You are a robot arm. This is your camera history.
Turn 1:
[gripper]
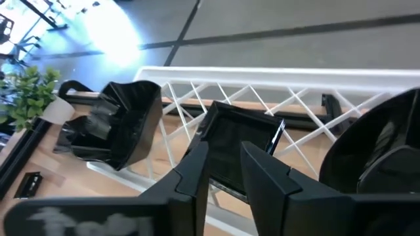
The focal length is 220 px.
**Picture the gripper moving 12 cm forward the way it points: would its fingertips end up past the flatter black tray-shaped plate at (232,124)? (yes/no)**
Yes

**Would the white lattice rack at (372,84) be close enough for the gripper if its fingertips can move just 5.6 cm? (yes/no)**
No

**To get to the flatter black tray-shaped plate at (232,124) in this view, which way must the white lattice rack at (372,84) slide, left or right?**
Left

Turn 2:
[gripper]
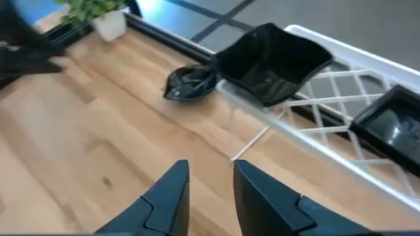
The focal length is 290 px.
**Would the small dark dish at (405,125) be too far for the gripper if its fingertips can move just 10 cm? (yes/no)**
Yes

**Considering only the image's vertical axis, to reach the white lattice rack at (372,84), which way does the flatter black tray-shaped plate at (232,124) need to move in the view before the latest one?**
Up

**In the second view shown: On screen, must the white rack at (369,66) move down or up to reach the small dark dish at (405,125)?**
Down

